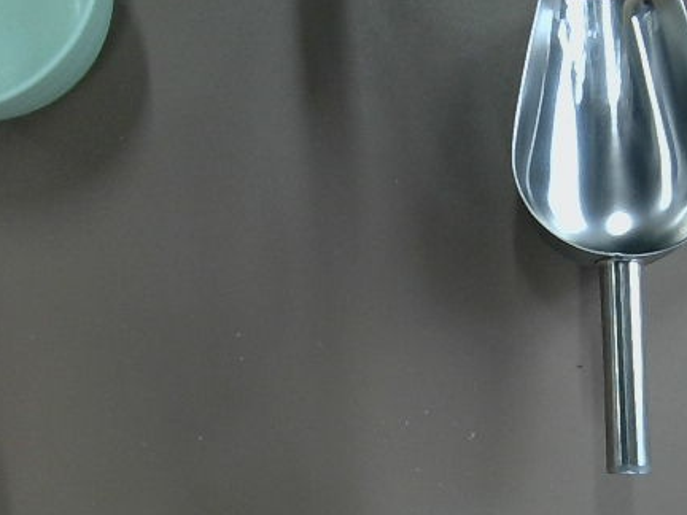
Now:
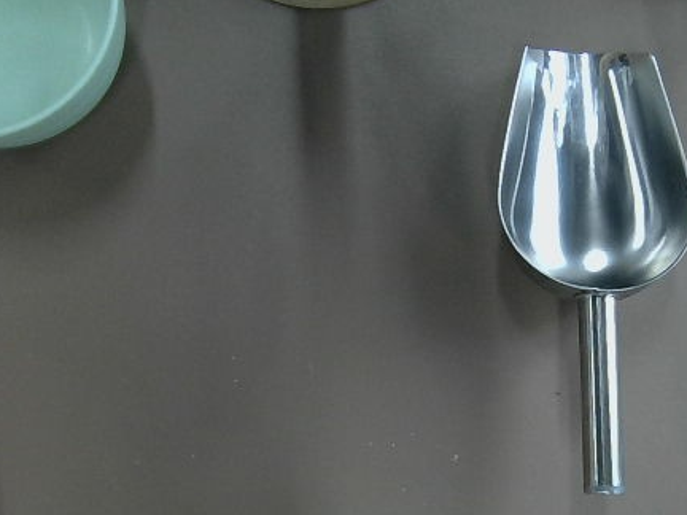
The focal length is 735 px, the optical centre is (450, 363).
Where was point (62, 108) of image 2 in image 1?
[48, 76]
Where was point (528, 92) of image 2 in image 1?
[544, 44]
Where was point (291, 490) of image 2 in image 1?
[302, 471]
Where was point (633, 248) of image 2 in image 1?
[660, 209]
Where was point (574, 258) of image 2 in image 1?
[596, 221]
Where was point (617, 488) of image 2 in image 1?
[643, 468]
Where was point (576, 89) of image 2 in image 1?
[596, 40]
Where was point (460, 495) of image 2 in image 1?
[477, 474]
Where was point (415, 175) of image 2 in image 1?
[425, 137]
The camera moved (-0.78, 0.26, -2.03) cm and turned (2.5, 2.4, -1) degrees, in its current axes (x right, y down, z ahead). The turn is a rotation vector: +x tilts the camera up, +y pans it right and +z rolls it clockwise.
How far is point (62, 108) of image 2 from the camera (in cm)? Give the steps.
In image 1: (48, 76)
Lens distortion: small
With the camera's turn undone = (48, 76) rotated by (-2.5, -2.4, 1) degrees = (19, 99)
Disparity in x = 19 - 62 = -43 px
Pixels from centre = 19 - 450 = -431 px
Depth = (focal length × move right - pixels from centre × move ahead) / disparity = (735 × (-0.78) - (-431) × (-2.03)) / (-43) = (-573.3 - 874.93) / (-43) = -1448.23 / (-43) = 33.7 cm
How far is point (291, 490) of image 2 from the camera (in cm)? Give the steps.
In image 1: (302, 471)
Lens distortion: small
With the camera's turn undone = (302, 471) rotated by (-2.5, -2.4, 1) degrees = (266, 502)
Disparity in x = 266 - 291 = -25 px
Pixels from centre = 266 - 450 = -184 px
Depth = (focal length × move right - pixels from centre × move ahead) / disparity = (735 × (-0.78) - (-184) × (-2.03)) / (-25) = (-573.3 - 373.52) / (-25) = -946.82 / (-25) = 37.9 cm
